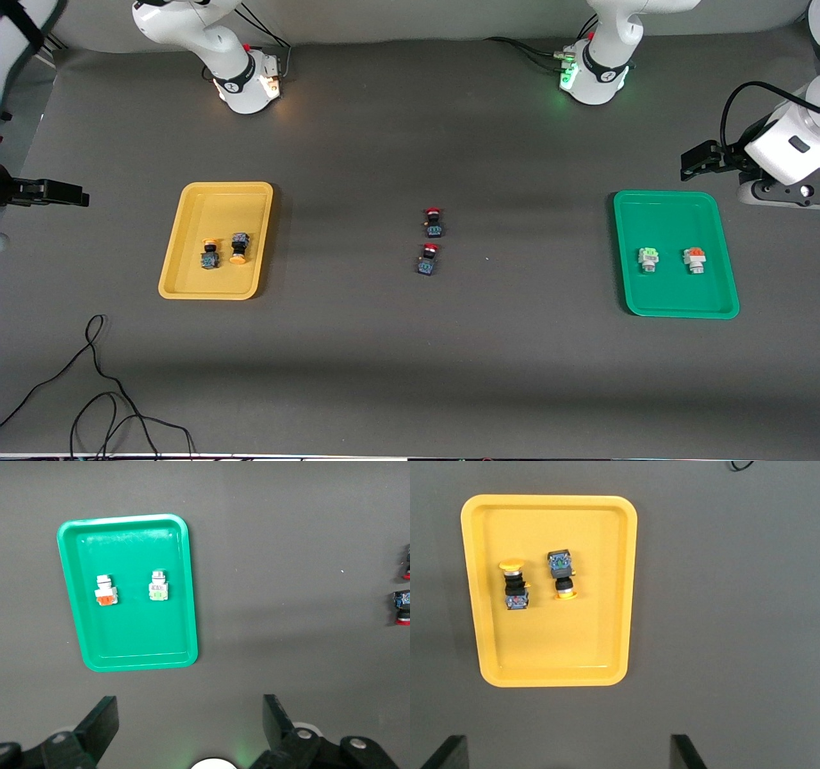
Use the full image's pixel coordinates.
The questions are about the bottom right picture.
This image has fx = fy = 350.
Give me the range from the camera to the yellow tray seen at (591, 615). It's about 62.0 cm away.
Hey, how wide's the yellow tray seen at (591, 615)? Best guess: 26.6 cm.
